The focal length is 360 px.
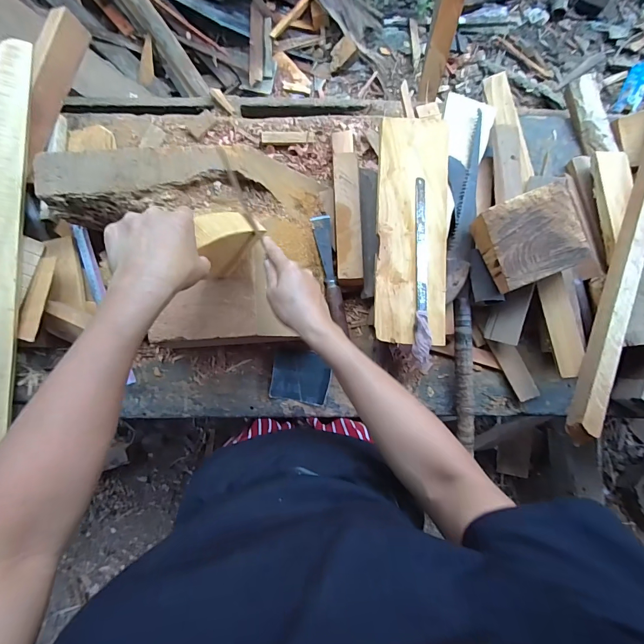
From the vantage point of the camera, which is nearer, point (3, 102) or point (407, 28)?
point (3, 102)

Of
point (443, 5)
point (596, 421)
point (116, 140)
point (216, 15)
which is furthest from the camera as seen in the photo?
point (216, 15)

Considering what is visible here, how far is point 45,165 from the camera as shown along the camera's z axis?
57.5 centimetres

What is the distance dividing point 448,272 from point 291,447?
41.9cm

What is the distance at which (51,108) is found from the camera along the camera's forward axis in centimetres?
70.6

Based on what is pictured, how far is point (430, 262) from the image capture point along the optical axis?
24.81 inches

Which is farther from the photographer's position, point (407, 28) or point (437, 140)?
point (407, 28)

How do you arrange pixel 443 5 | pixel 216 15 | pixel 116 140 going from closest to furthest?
pixel 116 140 < pixel 443 5 < pixel 216 15

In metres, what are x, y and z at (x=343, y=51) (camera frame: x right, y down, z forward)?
(0.083, -1.020, 1.360)

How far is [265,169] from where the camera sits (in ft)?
2.051

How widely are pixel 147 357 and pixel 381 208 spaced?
52.0 cm

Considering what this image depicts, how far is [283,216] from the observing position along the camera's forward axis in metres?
0.654

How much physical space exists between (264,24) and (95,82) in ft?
2.250

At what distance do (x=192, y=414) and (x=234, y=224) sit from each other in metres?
0.406

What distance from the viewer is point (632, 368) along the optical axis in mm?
698

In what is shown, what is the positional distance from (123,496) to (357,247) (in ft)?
4.055

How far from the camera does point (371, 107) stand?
84.2cm

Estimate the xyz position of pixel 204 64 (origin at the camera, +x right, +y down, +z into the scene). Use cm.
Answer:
(-43.5, -95.5, 133.5)

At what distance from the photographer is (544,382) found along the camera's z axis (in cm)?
72.6

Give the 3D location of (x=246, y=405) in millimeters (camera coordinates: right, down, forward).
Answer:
(-147, 162, 700)

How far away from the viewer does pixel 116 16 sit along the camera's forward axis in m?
1.321

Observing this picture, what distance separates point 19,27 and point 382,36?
1.186 m

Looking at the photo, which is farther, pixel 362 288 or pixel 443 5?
pixel 443 5
